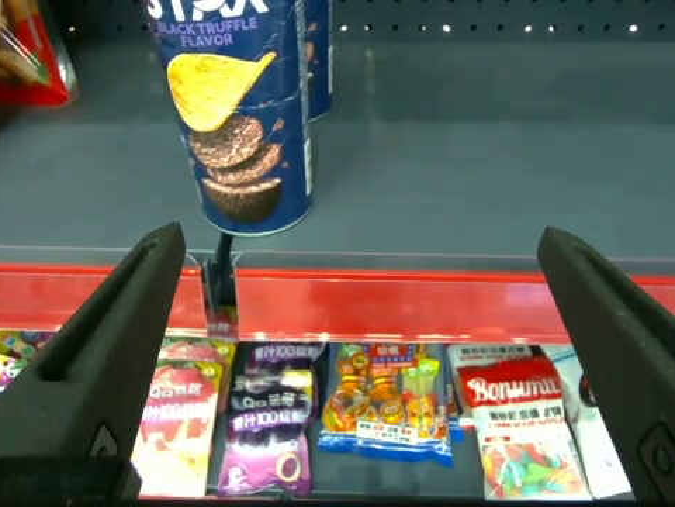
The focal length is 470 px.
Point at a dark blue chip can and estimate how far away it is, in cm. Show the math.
Position in the image: (238, 120)
Edge pixels: (179, 118), (310, 115)
Size in the image = √((310 - 179)² + (118 - 115)²) = 131 px
Actual size ≈ 6.2 cm
Depth = focal length × actual size / size in the image = 470 × 6.2 / 131 = 22.2 cm
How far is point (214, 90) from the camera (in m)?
0.202
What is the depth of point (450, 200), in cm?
28.0
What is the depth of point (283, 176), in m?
0.238
